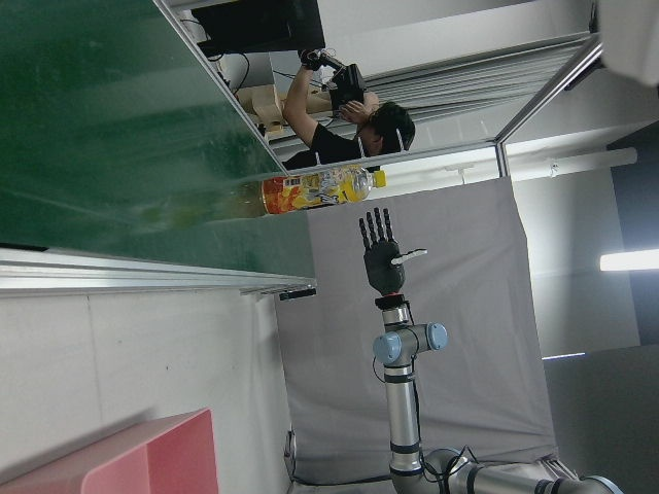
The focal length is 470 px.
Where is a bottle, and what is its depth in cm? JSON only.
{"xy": [301, 198], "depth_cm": 85.3}
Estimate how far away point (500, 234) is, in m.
1.722
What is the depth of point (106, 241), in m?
0.297
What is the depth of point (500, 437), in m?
1.670
